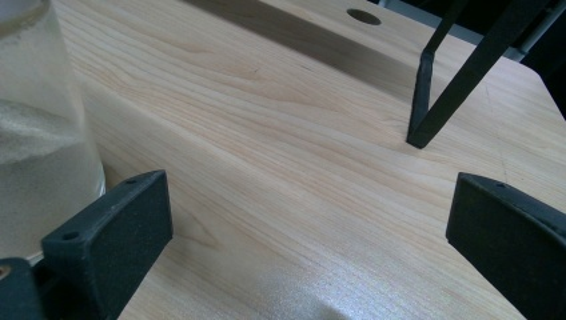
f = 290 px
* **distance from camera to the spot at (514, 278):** 37 mm
